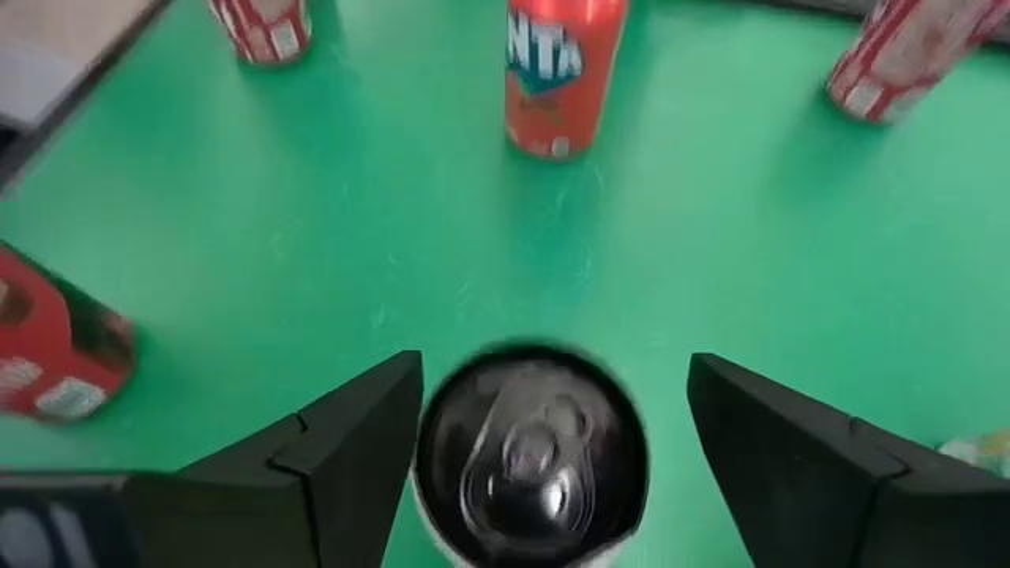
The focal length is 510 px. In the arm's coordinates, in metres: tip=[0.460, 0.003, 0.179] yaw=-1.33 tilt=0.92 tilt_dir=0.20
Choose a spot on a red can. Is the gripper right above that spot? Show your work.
Red can: pixel (562, 30)
Going straight down, the gripper lands at: (557, 391)
Offset right in the picture ≈ 0.017 m
Offset up in the picture ≈ 0.210 m
Picture right, in the arm's axes = (cos(yaw), sin(yaw)) = (cos(-1.33), sin(-1.33)) = (0.238, -0.971)
Picture up, in the arm's axes = (-sin(yaw), cos(yaw)) = (0.971, 0.238)
Move = offset right × picture right + offset up × picture up = 0.017 × (0.238, -0.971) + 0.210 × (0.971, 0.238) = (0.208, 0.033) m
New position = tip + move = (0.460, 0.003) + (0.208, 0.033) = (0.668, 0.036) m
Distance to move = √(0.208² + 0.033²) = 0.211 m
Lined up (within 0.02 m)? 0.211 ≥ 0.02, so no
